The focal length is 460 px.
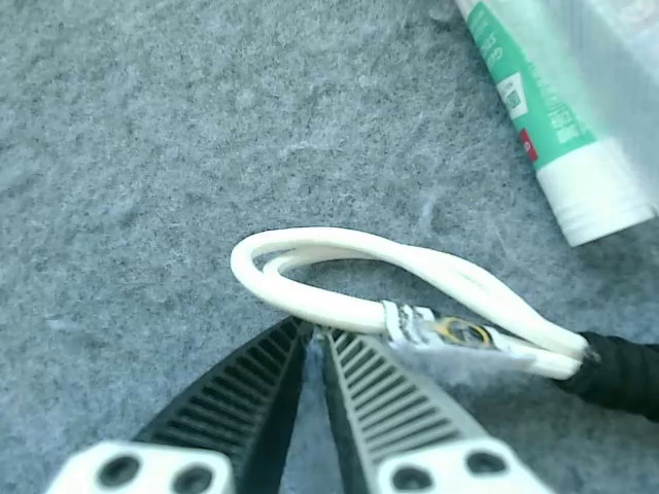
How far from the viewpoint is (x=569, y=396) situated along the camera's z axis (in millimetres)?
121

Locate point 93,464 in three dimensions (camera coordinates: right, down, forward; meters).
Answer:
(-0.037, 0.034, 0.073)

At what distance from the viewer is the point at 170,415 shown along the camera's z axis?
3.54 inches

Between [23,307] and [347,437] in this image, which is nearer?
[347,437]

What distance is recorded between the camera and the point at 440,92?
0.138 m

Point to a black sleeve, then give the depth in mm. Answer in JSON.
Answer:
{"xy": [623, 376], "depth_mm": 101}

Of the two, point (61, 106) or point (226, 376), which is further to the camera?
point (61, 106)

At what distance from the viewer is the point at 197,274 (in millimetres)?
149

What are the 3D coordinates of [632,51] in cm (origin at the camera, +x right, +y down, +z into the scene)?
(7.4, -4.8, 11.3)

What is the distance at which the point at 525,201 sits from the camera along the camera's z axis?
129mm

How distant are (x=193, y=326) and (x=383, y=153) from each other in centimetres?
8.0

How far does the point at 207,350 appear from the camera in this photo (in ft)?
0.477

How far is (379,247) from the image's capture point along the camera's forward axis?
0.411 feet

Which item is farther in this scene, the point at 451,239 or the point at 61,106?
the point at 61,106

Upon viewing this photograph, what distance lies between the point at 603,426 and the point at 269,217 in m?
0.108

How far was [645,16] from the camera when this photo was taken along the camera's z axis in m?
0.114

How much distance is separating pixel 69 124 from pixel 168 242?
0.061 m

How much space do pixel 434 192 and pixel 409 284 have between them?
2.8 cm
